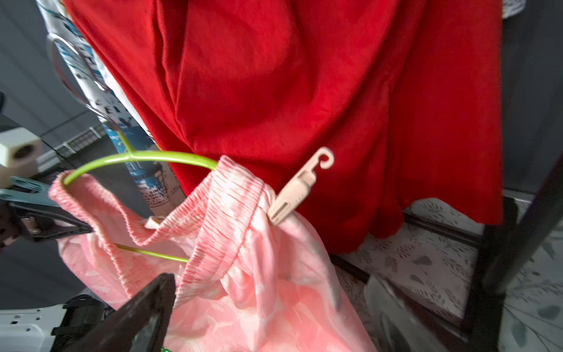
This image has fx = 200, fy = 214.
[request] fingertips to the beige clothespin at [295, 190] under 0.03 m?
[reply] Nope
